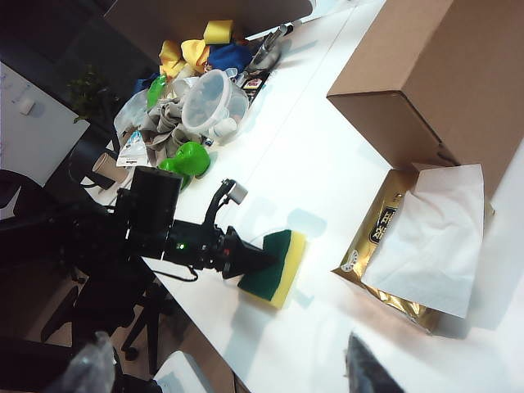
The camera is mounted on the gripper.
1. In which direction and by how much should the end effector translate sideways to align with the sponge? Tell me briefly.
Something like 0.016 meters right.
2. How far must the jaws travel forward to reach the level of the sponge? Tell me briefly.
About 0.324 meters.
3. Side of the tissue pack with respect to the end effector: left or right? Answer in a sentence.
The answer is right.
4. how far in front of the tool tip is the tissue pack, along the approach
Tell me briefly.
0.203 meters or so.
